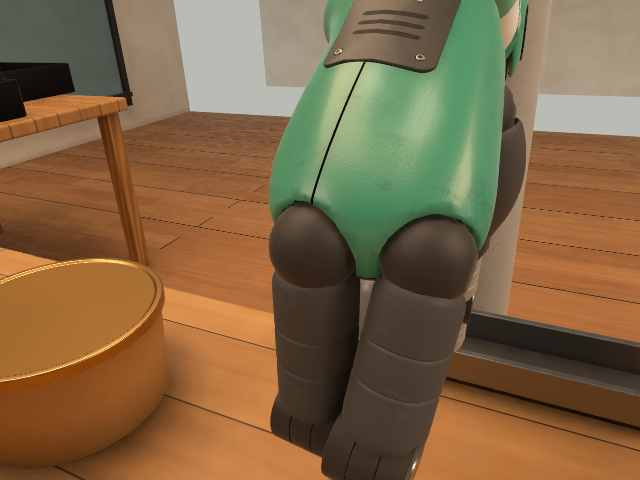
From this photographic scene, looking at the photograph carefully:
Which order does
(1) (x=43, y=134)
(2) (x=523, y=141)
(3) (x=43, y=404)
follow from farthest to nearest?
(1) (x=43, y=134), (3) (x=43, y=404), (2) (x=523, y=141)

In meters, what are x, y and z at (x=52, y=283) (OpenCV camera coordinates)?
(-0.233, 0.038, 0.432)

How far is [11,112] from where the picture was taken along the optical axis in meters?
1.608

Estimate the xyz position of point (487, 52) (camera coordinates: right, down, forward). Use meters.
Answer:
(0.049, -0.055, 0.145)

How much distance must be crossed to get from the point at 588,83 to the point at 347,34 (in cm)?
630.3

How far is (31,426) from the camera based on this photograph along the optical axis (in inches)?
13.43

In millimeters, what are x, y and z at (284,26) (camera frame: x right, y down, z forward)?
(-481, -2891, 6710)

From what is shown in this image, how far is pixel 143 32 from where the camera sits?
192.07 inches

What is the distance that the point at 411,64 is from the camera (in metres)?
0.137

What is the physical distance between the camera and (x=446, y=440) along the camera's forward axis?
370mm

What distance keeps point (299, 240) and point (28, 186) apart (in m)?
3.837

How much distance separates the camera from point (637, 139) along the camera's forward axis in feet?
12.497

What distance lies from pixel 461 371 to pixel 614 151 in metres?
3.790

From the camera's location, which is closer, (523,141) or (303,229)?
(303,229)

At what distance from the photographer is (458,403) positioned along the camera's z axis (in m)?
0.404

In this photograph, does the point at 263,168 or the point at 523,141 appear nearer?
the point at 523,141

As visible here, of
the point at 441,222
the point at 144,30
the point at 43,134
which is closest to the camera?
the point at 441,222

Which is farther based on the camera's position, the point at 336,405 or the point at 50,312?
the point at 50,312

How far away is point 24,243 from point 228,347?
8.176 feet

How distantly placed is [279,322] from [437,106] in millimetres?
71

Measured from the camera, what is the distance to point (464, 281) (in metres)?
0.114

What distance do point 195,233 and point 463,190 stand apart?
8.295 ft

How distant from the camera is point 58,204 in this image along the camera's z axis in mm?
3034
